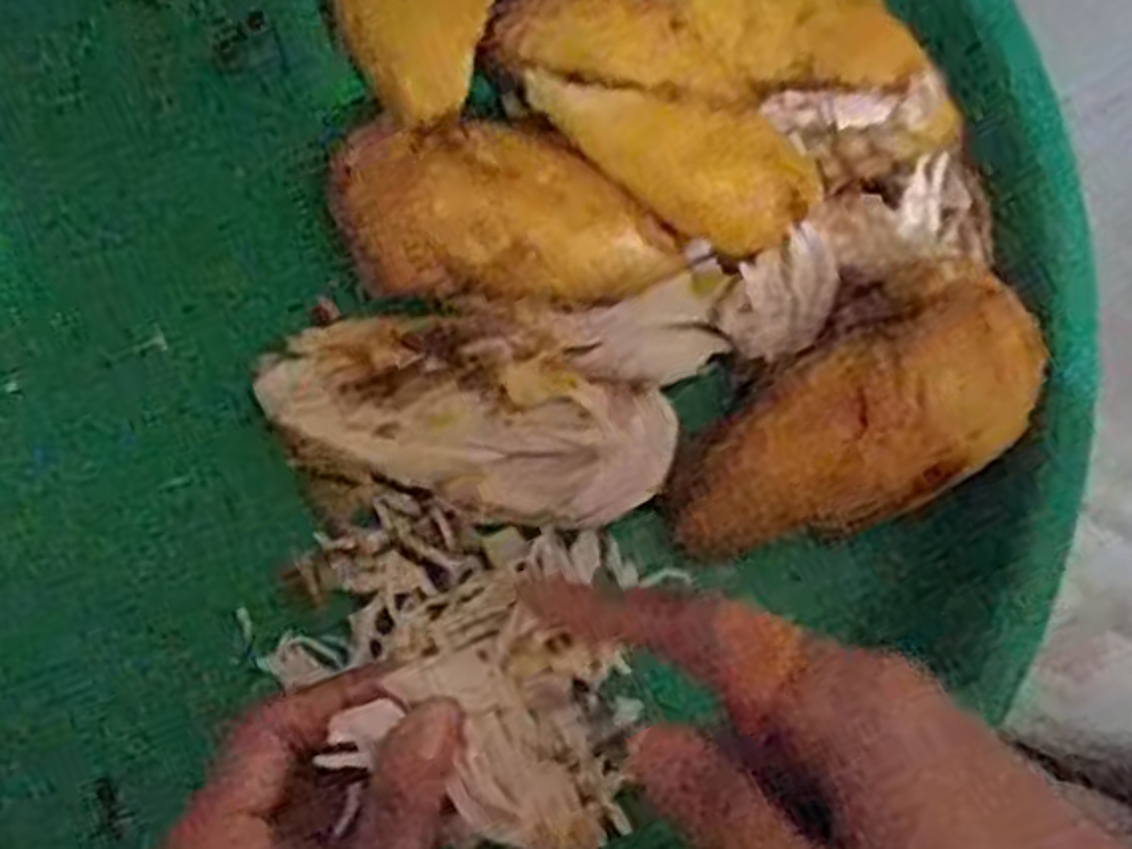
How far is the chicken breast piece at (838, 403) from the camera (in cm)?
39.9
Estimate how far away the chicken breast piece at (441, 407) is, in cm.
41.1
